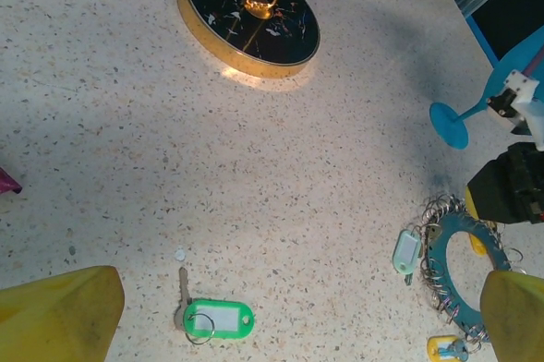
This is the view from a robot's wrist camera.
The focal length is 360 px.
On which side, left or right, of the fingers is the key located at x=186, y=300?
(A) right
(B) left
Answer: B
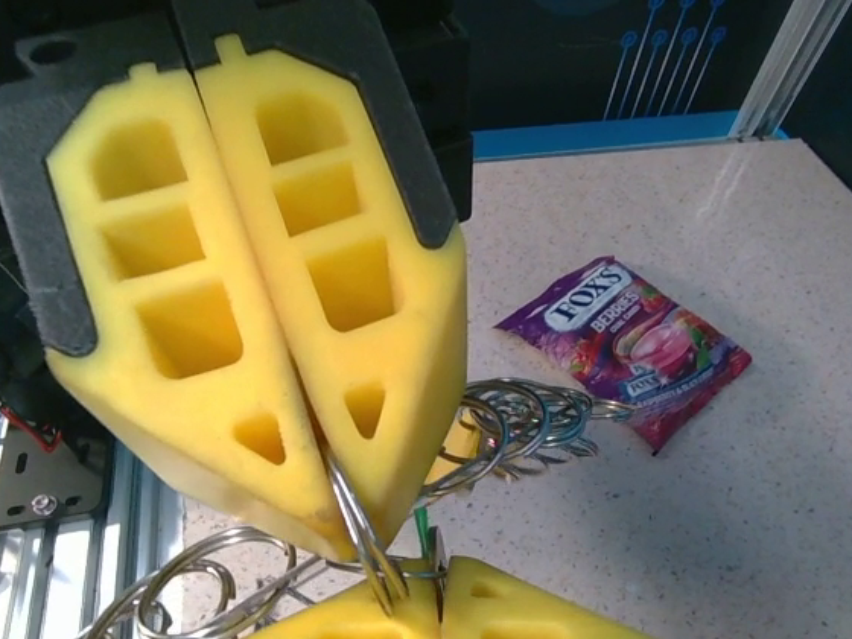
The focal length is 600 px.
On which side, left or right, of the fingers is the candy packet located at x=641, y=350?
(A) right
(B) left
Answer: A
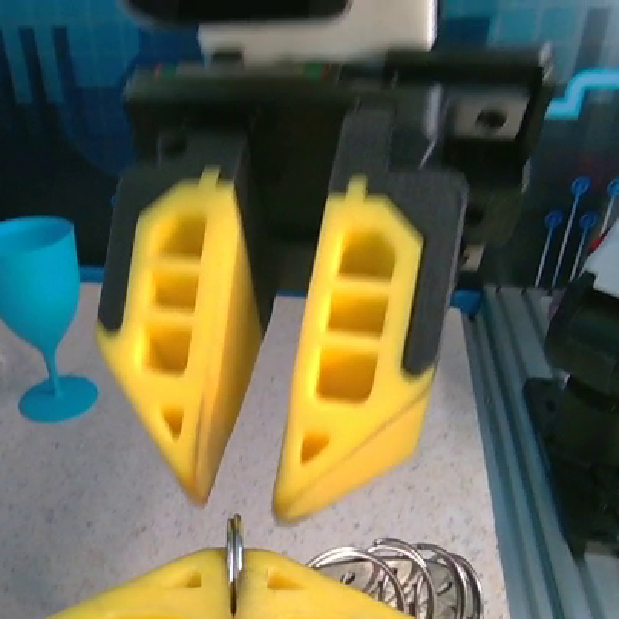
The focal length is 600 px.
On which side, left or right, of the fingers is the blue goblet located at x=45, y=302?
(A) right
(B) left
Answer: B
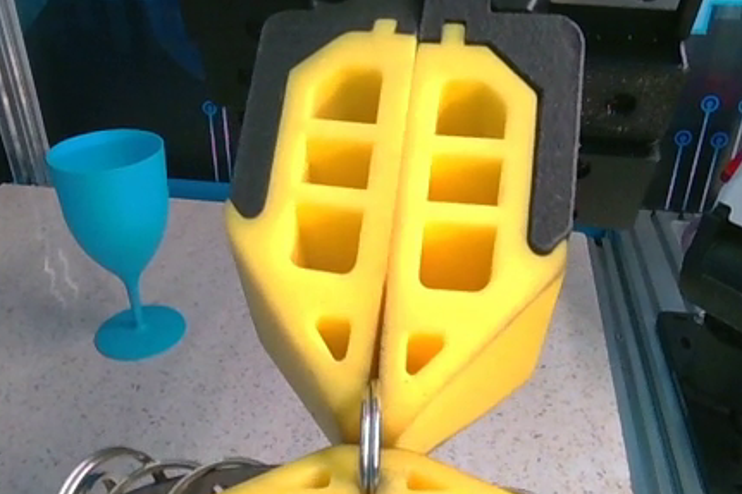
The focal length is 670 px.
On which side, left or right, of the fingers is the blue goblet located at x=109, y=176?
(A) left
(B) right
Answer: A
